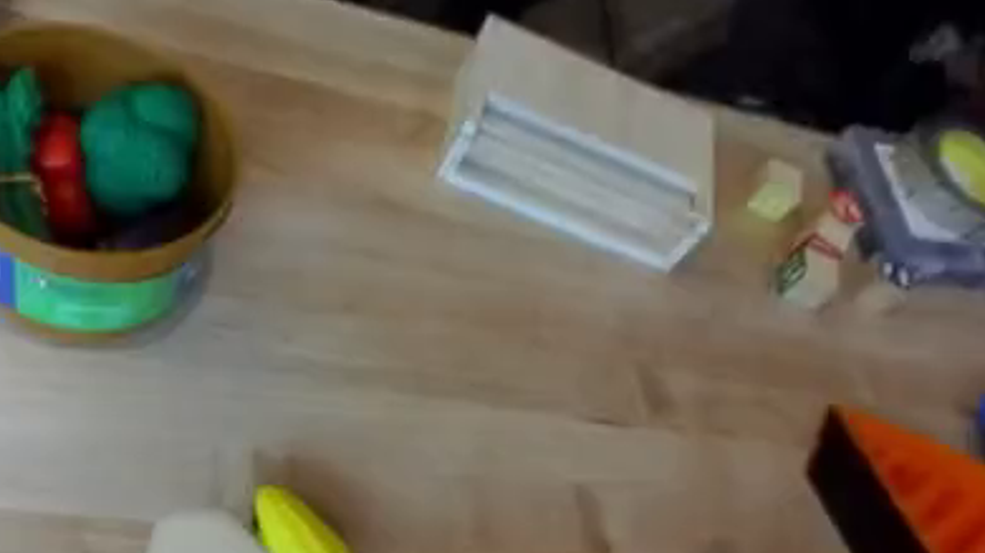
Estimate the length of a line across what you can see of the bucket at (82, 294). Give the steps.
Real size ~ 15.5 cm
Edge pixels: (55, 23), (123, 334)
Size in the image = sqrt((123 - 55)**2 + (334 - 23)**2) = 318 px
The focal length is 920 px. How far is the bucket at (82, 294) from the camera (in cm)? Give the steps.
Distance = focal length * real size / size in the image = 920 * 15.5 / 318 = 44.8 cm
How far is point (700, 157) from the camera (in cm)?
65.2
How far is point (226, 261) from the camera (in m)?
0.542
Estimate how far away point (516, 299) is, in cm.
60.6
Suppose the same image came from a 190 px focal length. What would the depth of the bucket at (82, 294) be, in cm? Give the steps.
Distance = focal length * real size / size in the image = 190 * 15.5 / 318 = 9.3 cm
